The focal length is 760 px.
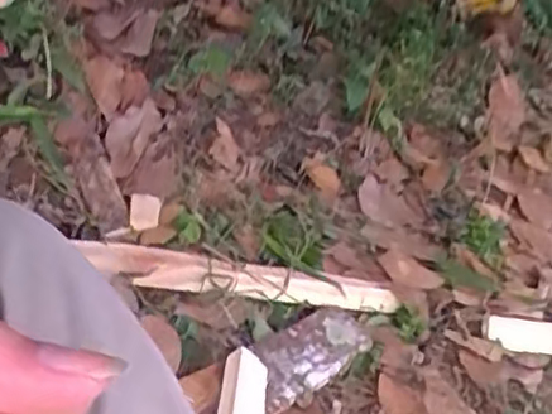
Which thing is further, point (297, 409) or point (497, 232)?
point (497, 232)

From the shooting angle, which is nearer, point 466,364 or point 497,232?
point 466,364

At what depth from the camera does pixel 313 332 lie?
929 millimetres

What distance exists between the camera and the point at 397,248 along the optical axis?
1.08 metres

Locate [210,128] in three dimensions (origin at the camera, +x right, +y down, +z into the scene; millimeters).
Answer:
(-103, -123, 1191)

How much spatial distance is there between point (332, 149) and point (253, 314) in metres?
0.38

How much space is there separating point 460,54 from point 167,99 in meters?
0.50

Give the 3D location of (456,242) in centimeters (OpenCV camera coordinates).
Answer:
(25.9, 5.2, 110.0)

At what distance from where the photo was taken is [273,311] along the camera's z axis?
0.96 metres

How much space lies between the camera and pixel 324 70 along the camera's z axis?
1.33 meters

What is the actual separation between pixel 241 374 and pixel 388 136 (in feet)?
1.75

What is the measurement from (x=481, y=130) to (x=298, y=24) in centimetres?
34.2

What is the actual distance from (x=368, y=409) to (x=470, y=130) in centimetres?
56.8

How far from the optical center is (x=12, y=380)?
15.5cm

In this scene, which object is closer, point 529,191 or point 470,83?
point 529,191

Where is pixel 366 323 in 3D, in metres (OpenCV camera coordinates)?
(0.114, 0.146, 0.954)

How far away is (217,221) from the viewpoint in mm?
1036

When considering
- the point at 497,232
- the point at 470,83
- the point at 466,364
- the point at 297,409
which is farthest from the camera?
the point at 470,83

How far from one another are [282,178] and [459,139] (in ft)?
1.09

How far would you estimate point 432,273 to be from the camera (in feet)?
3.42

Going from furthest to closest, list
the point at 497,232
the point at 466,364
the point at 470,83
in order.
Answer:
the point at 470,83 → the point at 497,232 → the point at 466,364

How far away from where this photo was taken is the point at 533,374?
0.93 metres

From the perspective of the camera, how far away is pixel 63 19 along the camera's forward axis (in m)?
1.13
